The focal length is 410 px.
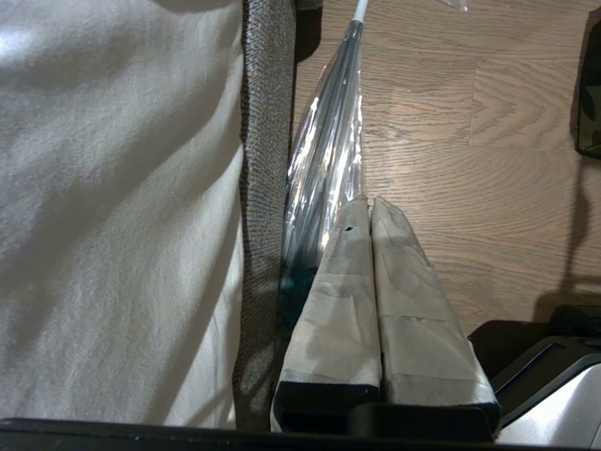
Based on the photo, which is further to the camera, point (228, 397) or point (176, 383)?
point (228, 397)

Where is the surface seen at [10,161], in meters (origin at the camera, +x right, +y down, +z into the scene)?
(-0.066, -0.015, 0.098)

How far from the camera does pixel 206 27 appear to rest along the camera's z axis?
7.70 inches

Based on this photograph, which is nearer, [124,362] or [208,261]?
[124,362]

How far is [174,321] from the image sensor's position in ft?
0.587

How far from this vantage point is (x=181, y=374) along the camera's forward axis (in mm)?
192

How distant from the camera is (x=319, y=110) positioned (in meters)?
0.585

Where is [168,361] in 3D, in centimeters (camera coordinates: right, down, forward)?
(-5.4, 5.7, 17.2)

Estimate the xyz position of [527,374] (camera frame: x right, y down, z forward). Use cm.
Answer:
(22.6, 14.9, 38.5)

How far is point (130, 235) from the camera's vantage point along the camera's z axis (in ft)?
0.495

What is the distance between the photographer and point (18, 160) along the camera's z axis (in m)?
0.100

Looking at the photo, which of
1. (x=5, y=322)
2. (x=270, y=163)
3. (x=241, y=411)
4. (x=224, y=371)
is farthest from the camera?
(x=270, y=163)

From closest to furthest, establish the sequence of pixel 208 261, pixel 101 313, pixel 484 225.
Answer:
pixel 101 313 < pixel 208 261 < pixel 484 225

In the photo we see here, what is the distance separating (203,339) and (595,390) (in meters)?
0.339

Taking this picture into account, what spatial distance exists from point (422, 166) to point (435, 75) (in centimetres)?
13.5

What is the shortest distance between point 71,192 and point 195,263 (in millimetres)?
86

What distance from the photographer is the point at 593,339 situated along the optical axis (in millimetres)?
383

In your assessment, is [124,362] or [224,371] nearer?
[124,362]

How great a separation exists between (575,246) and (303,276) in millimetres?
406

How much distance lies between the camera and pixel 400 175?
59.7cm

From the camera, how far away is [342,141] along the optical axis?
57.7cm

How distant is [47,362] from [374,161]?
1.763ft

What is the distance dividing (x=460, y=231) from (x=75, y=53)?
566 millimetres
